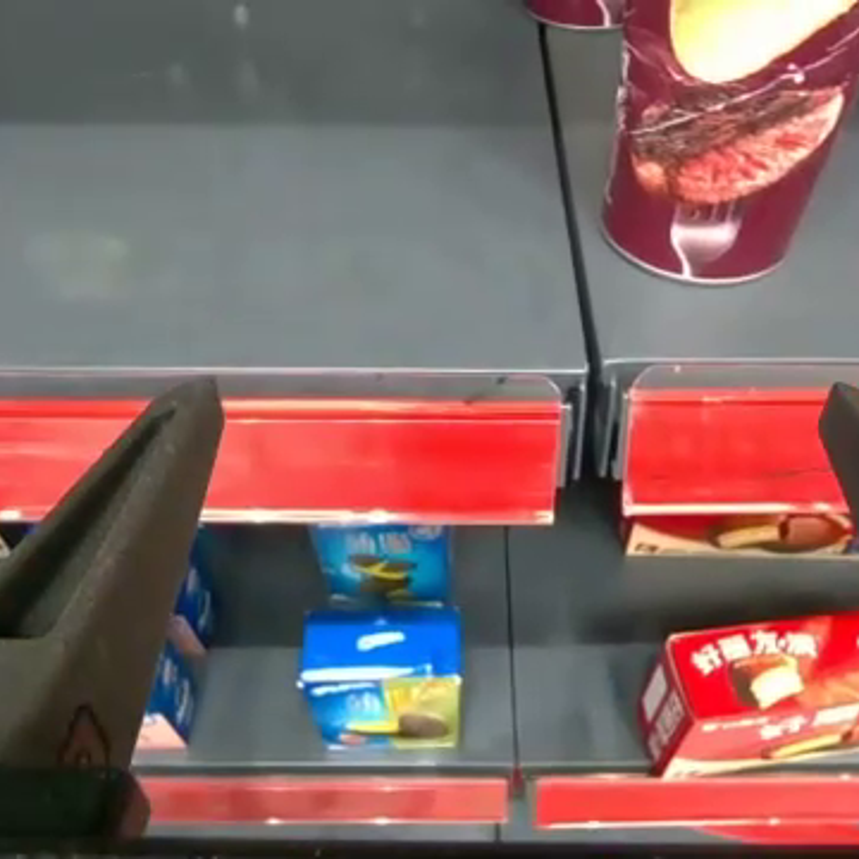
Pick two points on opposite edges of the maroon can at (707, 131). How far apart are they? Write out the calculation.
Physical size: about 6.0 cm
Edge pixels: (621, 121), (832, 146)
Size in the image = sqrt((832 - 621)^2 + (146 - 121)^2) = 212 px
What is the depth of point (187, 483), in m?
0.106
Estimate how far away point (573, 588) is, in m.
0.636
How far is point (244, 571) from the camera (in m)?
0.653
